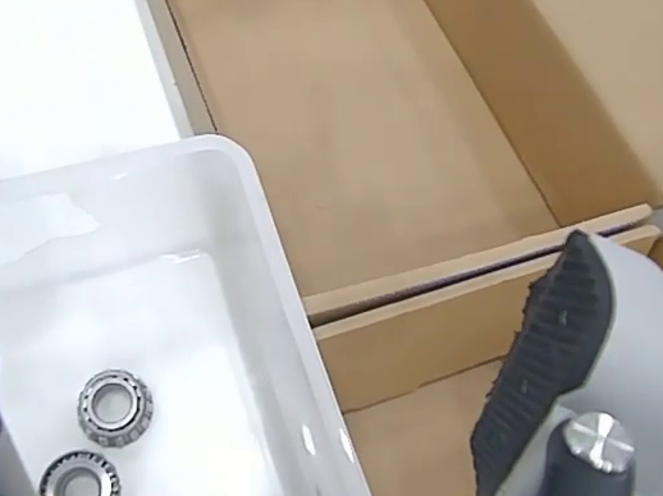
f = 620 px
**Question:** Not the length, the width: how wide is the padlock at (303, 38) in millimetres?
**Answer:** no padlock in this image

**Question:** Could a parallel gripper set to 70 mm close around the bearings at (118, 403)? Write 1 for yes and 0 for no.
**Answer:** 1

